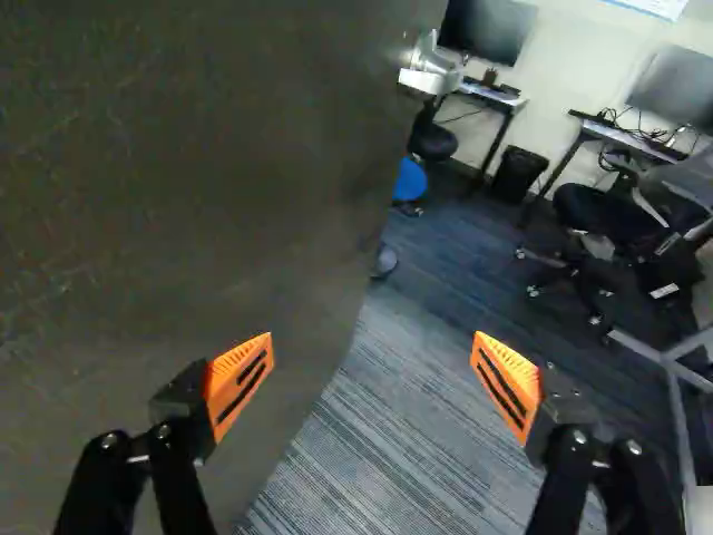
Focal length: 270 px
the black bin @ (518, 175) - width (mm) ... 313
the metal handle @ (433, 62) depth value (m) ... 0.349
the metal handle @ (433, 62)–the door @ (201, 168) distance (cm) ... 34.4
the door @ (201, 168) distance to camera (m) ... 0.164
